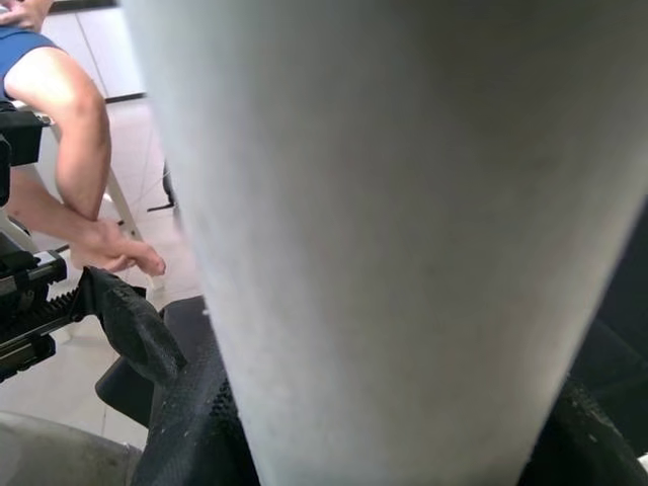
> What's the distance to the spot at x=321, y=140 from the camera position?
0.045 meters
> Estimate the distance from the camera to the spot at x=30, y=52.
0.835 meters
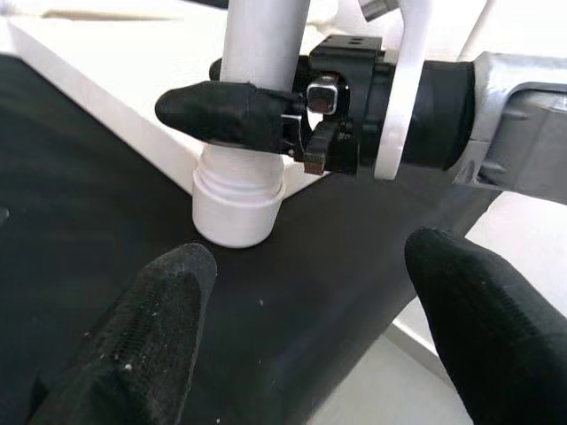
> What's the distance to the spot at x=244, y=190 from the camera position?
0.212 meters
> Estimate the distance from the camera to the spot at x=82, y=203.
0.243 meters
